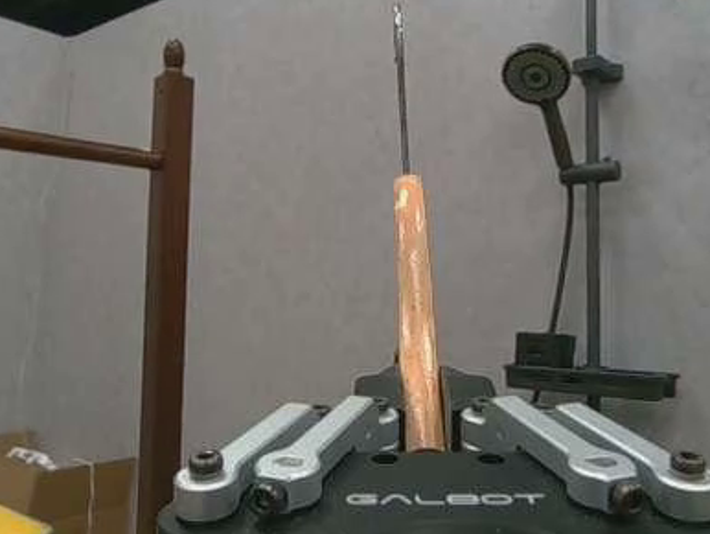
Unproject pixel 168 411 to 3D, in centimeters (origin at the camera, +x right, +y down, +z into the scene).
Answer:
(-21.3, 16.5, 84.6)

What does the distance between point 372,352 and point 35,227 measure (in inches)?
52.77

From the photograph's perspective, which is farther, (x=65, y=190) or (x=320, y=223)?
(x=65, y=190)

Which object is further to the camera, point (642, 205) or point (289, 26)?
point (289, 26)

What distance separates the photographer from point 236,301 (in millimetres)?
1941

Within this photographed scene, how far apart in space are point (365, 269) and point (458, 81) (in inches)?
18.52

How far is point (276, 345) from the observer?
1830 mm

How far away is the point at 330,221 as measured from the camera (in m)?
1.74

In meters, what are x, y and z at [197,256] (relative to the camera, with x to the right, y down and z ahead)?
(-0.439, -0.031, 2.047)

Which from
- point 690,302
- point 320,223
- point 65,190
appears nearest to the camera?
point 690,302

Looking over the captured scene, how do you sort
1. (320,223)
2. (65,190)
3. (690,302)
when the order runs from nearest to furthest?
1. (690,302)
2. (320,223)
3. (65,190)

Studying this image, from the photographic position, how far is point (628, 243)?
1273mm

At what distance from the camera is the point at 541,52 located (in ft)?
3.78

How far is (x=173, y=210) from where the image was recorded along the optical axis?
0.86m

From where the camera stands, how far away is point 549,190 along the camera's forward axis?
1.38 meters

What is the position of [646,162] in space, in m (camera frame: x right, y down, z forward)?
(0.523, -0.186, 1.257)

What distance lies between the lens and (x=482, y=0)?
1.49 metres

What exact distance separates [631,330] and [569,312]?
0.390 ft

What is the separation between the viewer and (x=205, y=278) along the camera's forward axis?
6.647ft

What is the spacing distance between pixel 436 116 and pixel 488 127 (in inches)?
5.34

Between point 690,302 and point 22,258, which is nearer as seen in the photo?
point 690,302

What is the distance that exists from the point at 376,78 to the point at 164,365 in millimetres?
1034

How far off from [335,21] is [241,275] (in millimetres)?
702
